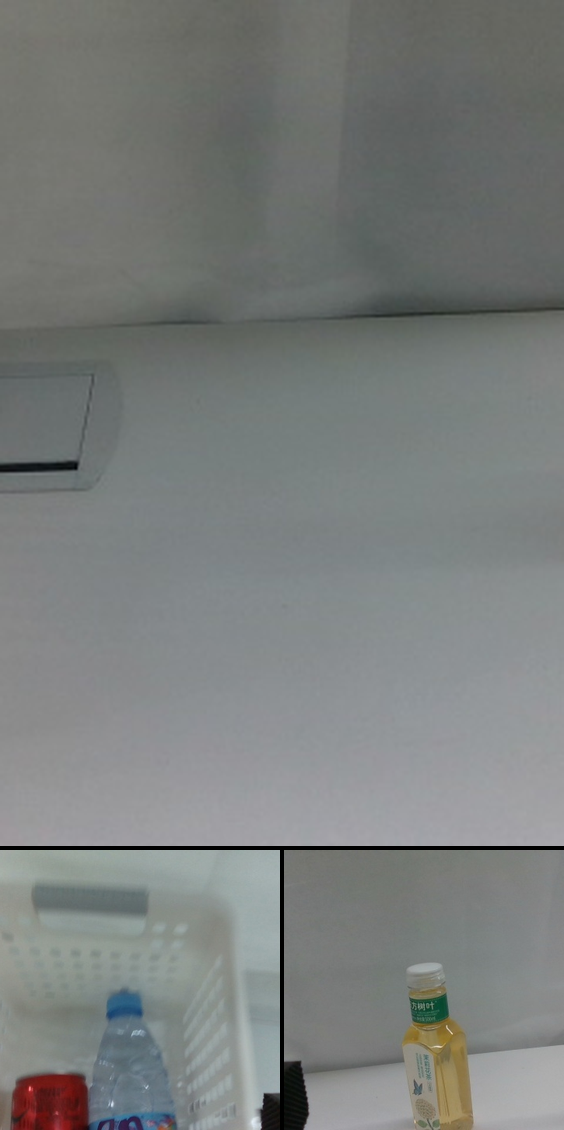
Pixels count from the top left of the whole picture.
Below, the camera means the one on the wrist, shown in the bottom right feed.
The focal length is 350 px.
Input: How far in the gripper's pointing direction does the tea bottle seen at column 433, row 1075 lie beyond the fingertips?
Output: 8.2 inches
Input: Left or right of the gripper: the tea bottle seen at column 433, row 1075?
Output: left
